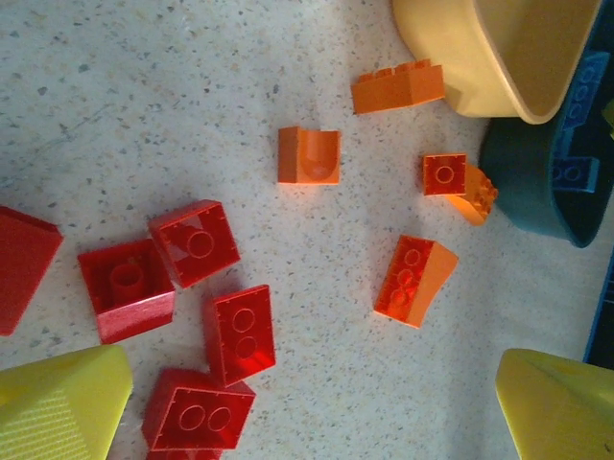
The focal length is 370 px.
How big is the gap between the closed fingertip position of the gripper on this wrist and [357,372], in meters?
0.209

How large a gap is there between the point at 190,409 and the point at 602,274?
0.723 m

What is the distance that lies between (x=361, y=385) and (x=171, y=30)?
0.876 feet

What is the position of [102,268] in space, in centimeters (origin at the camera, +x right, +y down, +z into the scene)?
(-8.9, 1.7, 16.1)

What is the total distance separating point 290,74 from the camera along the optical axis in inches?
8.45

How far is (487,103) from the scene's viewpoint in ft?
0.876

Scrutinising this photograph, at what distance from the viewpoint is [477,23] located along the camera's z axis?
0.208 metres

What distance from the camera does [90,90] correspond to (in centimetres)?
15.8

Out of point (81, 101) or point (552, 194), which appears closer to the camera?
point (81, 101)

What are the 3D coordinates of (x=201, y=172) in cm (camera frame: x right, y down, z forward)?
(-5.4, -2.9, 19.2)

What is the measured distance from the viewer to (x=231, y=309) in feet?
0.621

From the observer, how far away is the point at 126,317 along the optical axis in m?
0.155

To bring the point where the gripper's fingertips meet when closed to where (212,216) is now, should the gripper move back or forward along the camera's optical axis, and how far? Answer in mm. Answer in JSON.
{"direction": "forward", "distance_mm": 82}

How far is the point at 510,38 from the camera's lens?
13.22 inches

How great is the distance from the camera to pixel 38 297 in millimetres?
157

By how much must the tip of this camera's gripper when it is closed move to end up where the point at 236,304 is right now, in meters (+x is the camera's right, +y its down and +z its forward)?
(-0.037, 0.004, 0.097)

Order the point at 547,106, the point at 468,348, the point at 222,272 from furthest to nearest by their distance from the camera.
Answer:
the point at 468,348 > the point at 547,106 > the point at 222,272

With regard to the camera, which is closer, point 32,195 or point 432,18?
point 32,195

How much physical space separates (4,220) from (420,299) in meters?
0.239

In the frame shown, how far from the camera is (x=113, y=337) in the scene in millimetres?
161

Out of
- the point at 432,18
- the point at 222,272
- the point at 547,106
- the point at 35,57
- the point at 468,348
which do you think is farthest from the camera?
the point at 468,348

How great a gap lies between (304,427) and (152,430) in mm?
118

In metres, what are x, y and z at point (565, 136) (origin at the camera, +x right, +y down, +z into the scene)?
(0.265, -0.095, 0.379)

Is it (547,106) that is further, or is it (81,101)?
(547,106)

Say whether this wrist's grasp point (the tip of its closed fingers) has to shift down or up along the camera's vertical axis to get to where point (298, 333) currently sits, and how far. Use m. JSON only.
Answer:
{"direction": "down", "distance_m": 0.034}

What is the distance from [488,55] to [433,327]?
0.227 metres

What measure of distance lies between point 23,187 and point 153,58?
0.079 metres
